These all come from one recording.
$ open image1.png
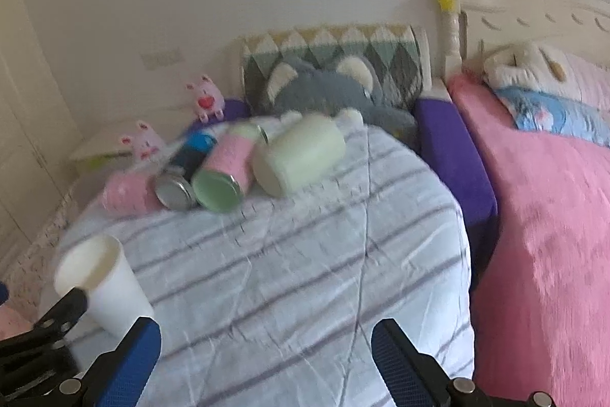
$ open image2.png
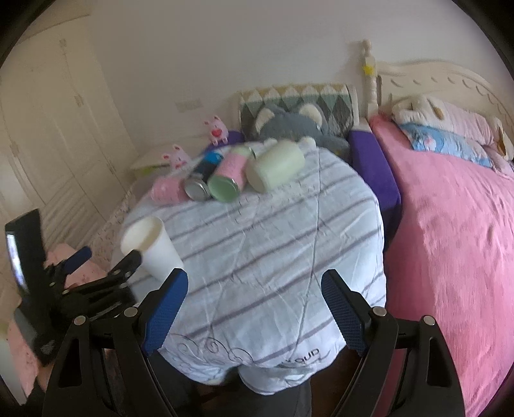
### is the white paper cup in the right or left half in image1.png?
left

